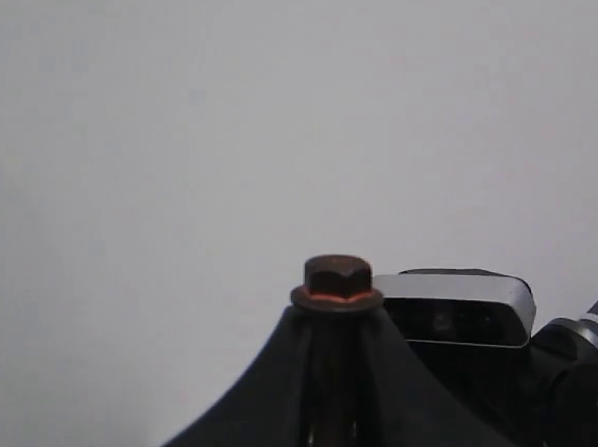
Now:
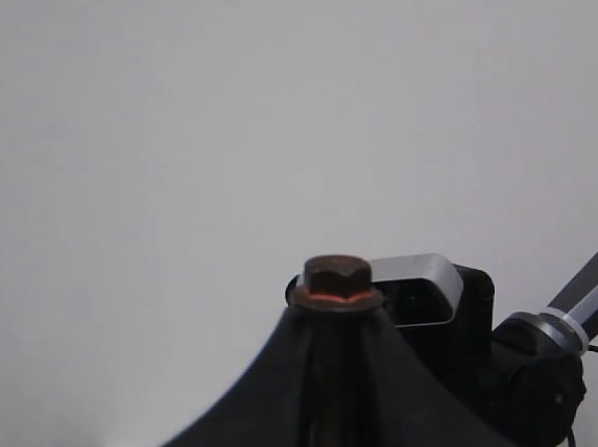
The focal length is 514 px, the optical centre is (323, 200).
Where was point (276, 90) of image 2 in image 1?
[312, 102]
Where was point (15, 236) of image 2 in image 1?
[68, 245]
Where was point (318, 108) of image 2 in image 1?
[353, 119]
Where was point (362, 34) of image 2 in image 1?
[395, 47]
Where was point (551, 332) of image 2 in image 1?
[592, 338]
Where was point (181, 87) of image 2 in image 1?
[221, 102]
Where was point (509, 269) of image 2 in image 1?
[547, 275]
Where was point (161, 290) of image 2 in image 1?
[204, 296]
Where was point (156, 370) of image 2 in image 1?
[199, 374]
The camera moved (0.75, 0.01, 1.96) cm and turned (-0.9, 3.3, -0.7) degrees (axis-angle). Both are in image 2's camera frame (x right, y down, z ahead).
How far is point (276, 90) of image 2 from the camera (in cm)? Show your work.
Match in image 1: (312, 102)
Lens distortion: small
Without the rotation = (312, 102) rotated by (0.9, -3.3, 0.7) degrees = (283, 93)
Disparity in x = 283 - 276 = 7 px, too small to triangulate
Estimated depth ~ 65.9 cm
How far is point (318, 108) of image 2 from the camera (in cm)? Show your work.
Match in image 1: (353, 119)
Lens distortion: small
Without the rotation = (353, 119) rotated by (0.9, -3.3, 0.7) degrees = (324, 111)
Disparity in x = 324 - 318 = 6 px, too small to triangulate
Estimated depth ~ 66.0 cm
